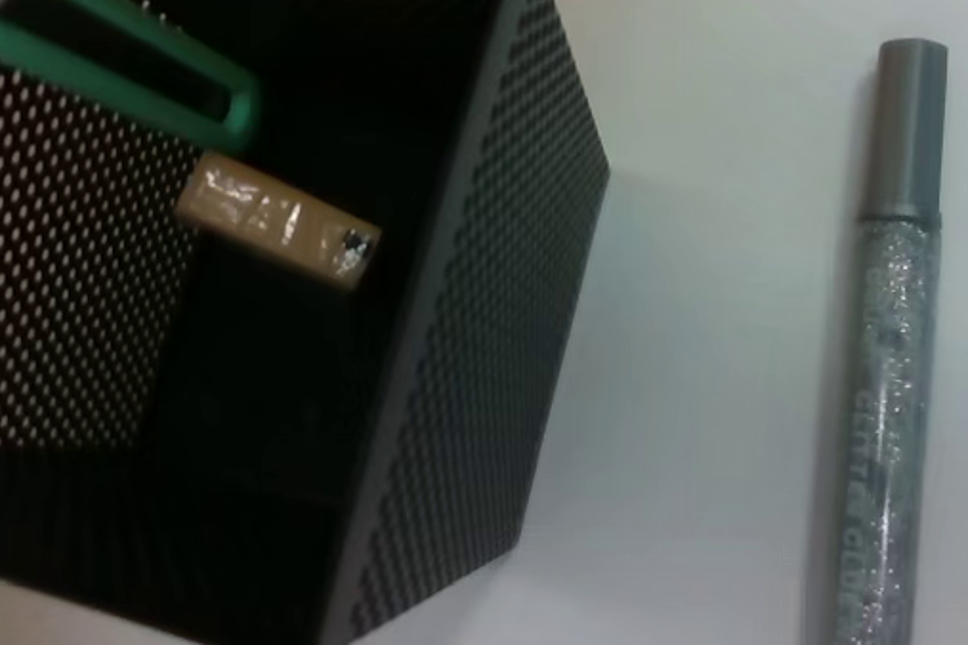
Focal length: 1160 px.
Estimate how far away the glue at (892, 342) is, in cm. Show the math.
True size: about 1.2 cm
Edge pixels: (855, 340), (932, 345)
Size in the image = sqrt((932 - 855)^2 + (345 - 340)^2) = 77 px
Depth = focal length * true size / size in the image = 1160 * 1.2 / 77 = 18.1 cm
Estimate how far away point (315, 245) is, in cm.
19.3
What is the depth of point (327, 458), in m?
0.206
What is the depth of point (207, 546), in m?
0.176
